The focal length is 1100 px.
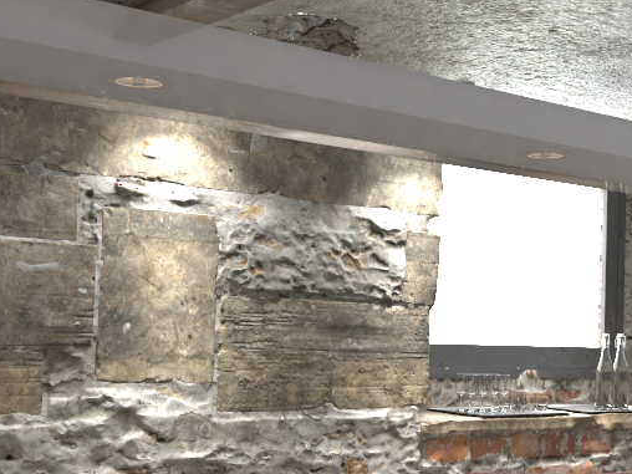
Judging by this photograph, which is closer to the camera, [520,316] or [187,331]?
[187,331]

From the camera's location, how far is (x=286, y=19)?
9.58 feet

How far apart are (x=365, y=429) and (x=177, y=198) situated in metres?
0.96

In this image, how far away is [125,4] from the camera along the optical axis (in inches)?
109

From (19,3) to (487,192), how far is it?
3.29 metres

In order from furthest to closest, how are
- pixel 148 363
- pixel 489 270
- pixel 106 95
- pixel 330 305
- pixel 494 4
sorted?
pixel 489 270
pixel 330 305
pixel 148 363
pixel 494 4
pixel 106 95

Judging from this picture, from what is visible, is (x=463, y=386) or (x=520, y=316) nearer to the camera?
(x=463, y=386)

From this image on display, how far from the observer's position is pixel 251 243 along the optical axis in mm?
3210

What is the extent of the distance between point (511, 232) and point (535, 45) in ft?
5.05

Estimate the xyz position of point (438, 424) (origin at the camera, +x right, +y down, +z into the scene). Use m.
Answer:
(0.40, 0.62, 3.61)

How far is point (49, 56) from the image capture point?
1.25m

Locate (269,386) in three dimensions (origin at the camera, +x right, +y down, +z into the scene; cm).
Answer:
(-14, 44, 324)

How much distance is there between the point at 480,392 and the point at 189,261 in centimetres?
131

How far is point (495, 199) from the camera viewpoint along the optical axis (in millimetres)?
4396

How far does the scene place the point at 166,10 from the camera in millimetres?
2643

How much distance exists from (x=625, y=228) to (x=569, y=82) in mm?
1582

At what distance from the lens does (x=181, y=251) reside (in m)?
3.09

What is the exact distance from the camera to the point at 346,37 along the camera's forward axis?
3092 mm

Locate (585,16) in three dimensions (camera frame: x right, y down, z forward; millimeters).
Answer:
(664, -542, 2710)

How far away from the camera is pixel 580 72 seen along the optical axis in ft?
10.8

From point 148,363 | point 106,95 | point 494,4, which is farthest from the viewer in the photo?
point 148,363

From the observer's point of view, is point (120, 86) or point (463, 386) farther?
point (463, 386)

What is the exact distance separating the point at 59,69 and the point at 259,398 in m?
2.07
